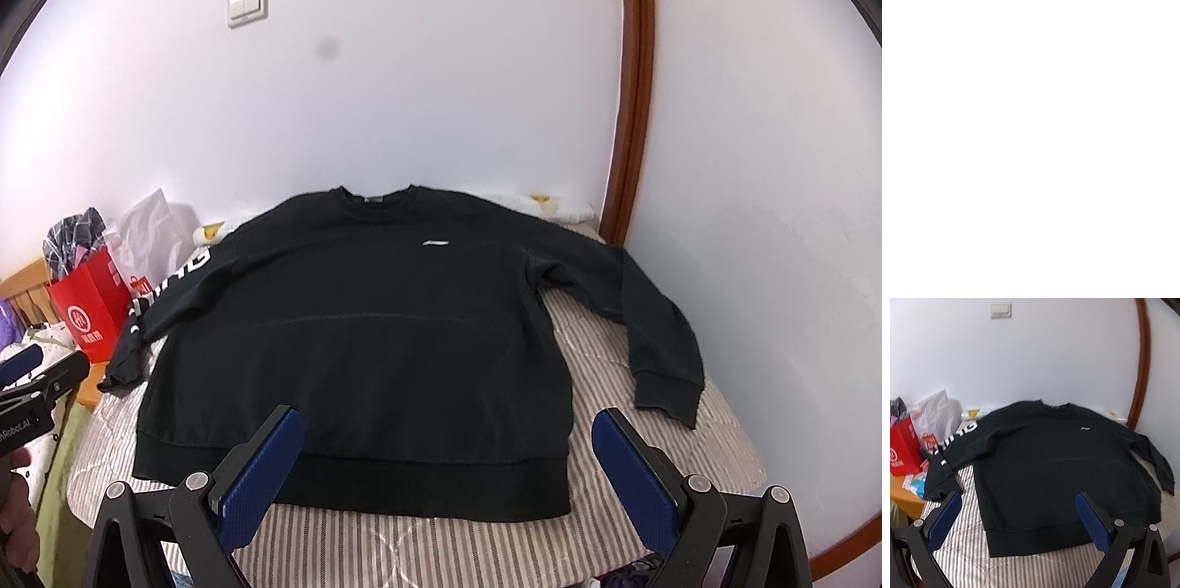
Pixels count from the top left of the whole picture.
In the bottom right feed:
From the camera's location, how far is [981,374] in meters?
0.548

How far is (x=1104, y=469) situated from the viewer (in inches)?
13.89

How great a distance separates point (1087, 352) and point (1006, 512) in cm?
74.0

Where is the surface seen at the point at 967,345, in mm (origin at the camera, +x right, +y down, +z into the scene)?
(-277, -439, 457)

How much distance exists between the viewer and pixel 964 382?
54.7 cm

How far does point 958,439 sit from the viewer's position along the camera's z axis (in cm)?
43.8

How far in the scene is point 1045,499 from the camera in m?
0.270

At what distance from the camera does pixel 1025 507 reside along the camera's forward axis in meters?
0.254

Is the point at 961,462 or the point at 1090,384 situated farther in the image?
the point at 1090,384

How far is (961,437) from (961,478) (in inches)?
7.20

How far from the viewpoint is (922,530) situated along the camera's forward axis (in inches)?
1.88

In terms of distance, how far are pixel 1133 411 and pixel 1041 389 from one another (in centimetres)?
61.4

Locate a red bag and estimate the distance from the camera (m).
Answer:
(898, 451), 0.402 m

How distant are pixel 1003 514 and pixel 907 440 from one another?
1.812 ft

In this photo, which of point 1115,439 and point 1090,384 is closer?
point 1115,439

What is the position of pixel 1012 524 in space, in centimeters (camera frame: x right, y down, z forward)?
(-3.8, 14.7, 22.2)

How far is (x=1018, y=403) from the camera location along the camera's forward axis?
1.982 ft

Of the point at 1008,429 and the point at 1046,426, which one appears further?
the point at 1046,426
